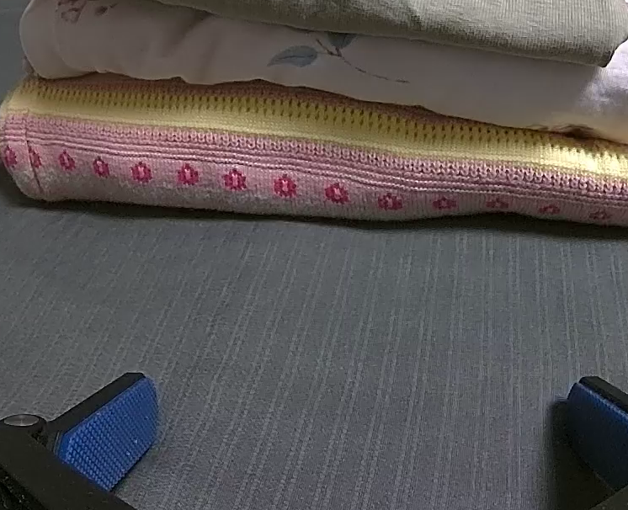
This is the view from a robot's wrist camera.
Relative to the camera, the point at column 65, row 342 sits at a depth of 17 centimeters.
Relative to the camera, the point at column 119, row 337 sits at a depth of 17 centimeters.
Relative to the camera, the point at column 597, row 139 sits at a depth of 17 centimeters.
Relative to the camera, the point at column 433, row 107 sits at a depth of 17 centimeters.
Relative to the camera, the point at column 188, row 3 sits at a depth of 16 centimeters.
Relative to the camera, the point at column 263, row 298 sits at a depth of 18 centimeters.
